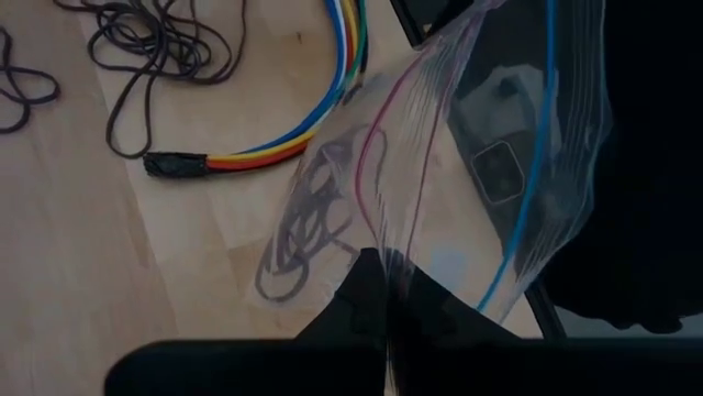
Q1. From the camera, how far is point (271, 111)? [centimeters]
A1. 27.3 cm.

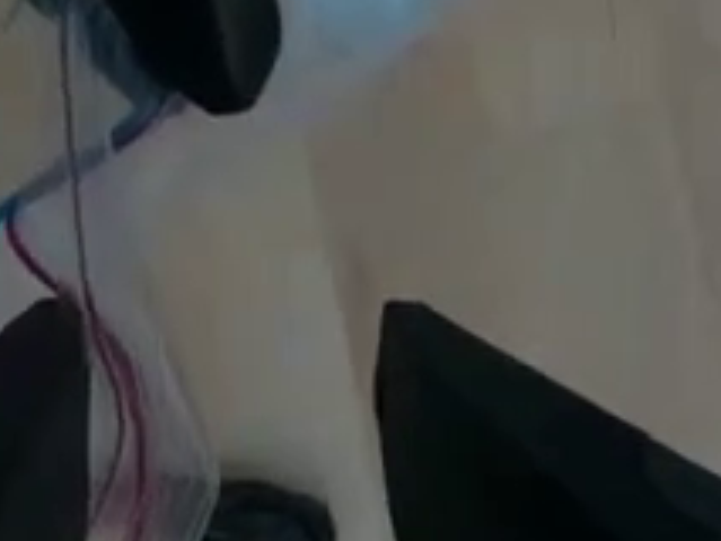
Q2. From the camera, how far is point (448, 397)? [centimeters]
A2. 8.5 cm.

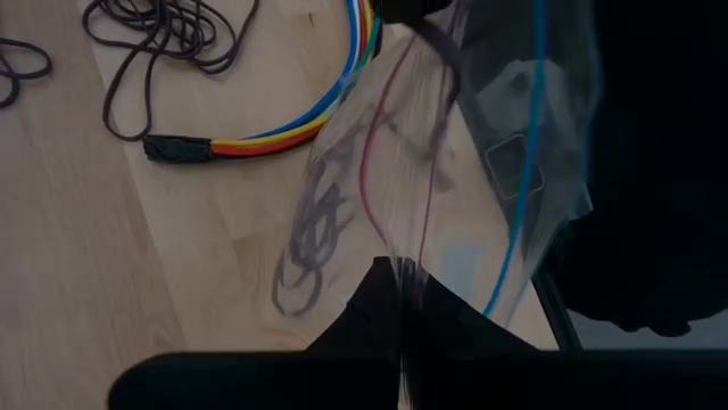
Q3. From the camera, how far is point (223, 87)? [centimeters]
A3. 25.7 cm.

